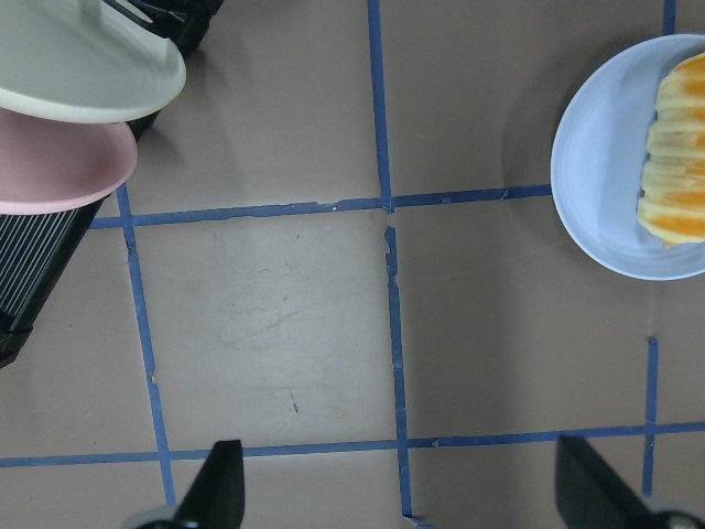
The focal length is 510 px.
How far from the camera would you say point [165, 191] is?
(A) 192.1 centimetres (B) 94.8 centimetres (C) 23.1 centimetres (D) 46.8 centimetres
D
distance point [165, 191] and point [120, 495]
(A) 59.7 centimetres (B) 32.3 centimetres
B
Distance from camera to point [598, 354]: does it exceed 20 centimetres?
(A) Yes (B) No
A
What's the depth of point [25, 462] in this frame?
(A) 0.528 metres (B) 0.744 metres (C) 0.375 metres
A
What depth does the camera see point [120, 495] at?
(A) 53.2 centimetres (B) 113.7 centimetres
A
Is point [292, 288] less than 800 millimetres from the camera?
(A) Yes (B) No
A
